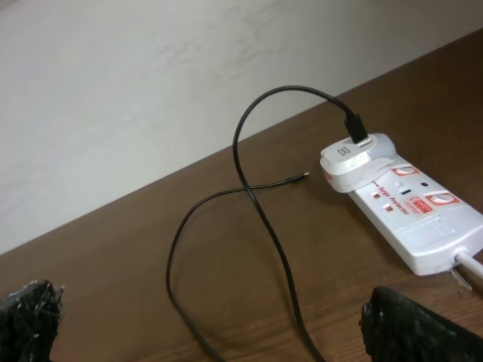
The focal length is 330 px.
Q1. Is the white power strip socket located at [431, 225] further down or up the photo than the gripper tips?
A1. Up.

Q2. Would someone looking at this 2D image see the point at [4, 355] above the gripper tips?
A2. No.

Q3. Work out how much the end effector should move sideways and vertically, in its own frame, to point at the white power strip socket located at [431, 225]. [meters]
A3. 0.171 m to the right / 0.069 m down.

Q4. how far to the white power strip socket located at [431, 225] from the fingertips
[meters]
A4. Approx. 0.237 m.

